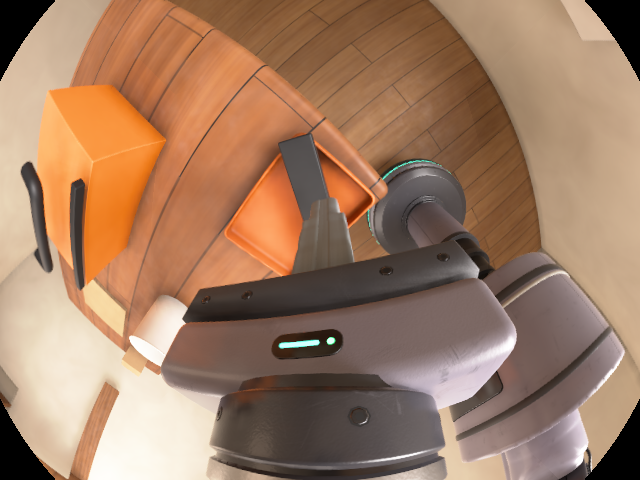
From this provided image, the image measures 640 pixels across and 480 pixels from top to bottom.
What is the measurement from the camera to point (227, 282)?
345 millimetres

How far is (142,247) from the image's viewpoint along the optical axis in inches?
12.49

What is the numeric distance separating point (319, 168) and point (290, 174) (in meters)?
0.030

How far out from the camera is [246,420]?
0.029 m

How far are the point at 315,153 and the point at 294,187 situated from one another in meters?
0.042

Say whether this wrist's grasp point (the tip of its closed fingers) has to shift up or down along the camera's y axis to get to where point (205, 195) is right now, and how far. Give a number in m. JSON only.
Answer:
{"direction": "up", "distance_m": 0.038}

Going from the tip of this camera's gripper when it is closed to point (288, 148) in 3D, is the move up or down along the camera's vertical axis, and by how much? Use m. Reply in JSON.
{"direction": "up", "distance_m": 0.067}

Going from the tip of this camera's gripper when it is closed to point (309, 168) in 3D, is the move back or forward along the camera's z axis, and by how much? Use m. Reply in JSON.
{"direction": "forward", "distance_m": 0.025}

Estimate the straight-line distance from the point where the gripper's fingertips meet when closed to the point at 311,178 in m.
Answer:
0.052

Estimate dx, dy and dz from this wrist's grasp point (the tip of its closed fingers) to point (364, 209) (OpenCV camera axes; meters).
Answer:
(0.047, -0.012, 0.067)

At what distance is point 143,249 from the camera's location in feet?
1.048

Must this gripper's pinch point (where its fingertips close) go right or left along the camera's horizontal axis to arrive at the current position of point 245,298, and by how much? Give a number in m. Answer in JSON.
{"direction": "left", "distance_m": 0.033}

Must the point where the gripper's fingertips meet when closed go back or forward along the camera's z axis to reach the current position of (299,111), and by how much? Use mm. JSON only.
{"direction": "forward", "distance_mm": 30}

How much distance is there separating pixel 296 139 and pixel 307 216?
8.4 cm

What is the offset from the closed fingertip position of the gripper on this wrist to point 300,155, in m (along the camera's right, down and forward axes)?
(-0.025, -0.060, 0.019)

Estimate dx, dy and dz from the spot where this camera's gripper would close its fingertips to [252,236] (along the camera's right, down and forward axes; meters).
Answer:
(-0.101, 0.019, 0.110)

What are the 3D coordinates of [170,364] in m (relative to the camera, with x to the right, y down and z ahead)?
(-0.049, 0.041, 0.050)

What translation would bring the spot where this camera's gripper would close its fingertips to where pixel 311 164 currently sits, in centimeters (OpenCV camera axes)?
(-1.5, -5.2, 2.3)

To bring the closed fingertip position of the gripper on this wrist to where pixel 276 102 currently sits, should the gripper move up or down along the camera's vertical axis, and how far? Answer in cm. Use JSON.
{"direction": "up", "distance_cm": 13.3}

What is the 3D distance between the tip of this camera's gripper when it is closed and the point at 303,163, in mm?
62
